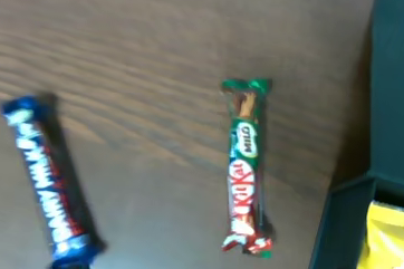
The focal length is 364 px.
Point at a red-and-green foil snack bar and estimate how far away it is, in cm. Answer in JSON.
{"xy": [246, 166], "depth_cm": 26.8}
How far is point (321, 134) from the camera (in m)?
0.299
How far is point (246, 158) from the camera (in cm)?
27.0
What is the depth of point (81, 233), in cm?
27.0
